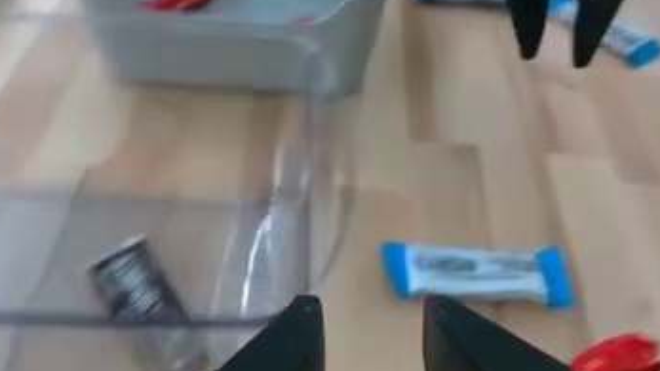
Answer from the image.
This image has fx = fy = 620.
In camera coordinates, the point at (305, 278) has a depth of 312 mm.
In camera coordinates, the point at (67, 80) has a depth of 403 mm.
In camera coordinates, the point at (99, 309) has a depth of 290 mm.
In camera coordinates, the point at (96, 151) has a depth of 362 mm.
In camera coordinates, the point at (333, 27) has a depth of 368 mm.
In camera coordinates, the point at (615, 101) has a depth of 434 mm.
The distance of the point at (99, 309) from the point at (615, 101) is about 360 mm.
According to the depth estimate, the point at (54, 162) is 353 mm from the camera.
